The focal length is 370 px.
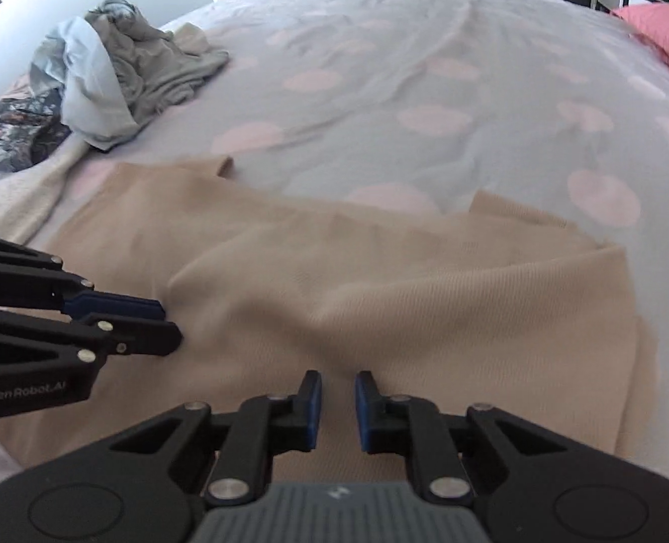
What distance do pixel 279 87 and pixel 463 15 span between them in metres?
0.483

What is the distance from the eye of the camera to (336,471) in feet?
0.448

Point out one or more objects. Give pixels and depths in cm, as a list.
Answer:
- beige knit garment (422, 295): 14.9 cm

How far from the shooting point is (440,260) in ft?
0.618

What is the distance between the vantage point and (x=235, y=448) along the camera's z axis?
0.067m

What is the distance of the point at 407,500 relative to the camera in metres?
0.051

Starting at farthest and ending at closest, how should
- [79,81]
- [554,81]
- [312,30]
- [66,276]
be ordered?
1. [312,30]
2. [554,81]
3. [79,81]
4. [66,276]

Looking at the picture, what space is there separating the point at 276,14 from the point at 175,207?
2.523 ft

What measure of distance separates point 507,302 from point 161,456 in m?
0.138

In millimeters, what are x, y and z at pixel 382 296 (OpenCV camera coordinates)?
(19, 10, 151)

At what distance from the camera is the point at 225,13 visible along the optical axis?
0.915m

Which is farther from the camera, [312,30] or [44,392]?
[312,30]

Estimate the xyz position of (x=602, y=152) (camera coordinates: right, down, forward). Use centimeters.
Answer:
(26.4, -12.3, 28.9)

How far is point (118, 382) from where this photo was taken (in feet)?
0.542

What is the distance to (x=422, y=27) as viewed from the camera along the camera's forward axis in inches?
22.12

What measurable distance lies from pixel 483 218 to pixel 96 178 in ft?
1.288

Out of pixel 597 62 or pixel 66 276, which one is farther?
pixel 597 62

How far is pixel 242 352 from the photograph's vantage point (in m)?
0.161
